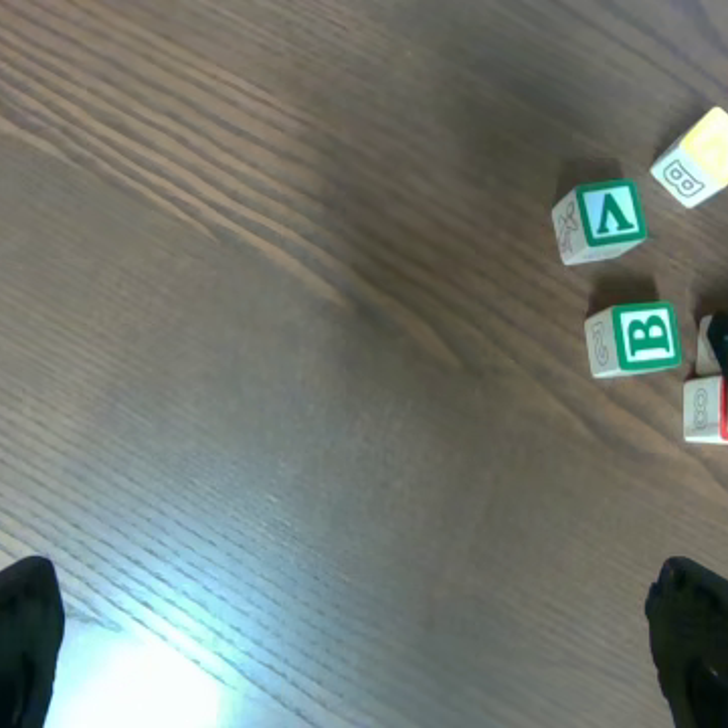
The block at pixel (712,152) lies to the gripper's right.
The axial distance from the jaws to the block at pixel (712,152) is 10.0 inches.
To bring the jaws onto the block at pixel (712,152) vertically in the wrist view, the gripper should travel 1.0 inches up.
